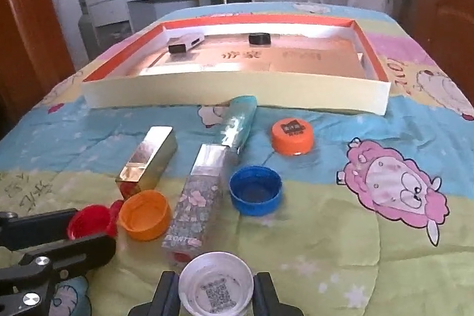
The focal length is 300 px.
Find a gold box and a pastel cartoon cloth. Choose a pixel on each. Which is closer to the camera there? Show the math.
Gold box: at (140, 174), depth ≈ 18.6 cm
Pastel cartoon cloth: at (402, 237), depth ≈ 14.7 cm
Depths: 14.7 < 18.6
Closer to the camera: pastel cartoon cloth
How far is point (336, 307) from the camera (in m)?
0.127
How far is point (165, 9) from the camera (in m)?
1.836
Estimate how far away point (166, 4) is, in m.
1.804
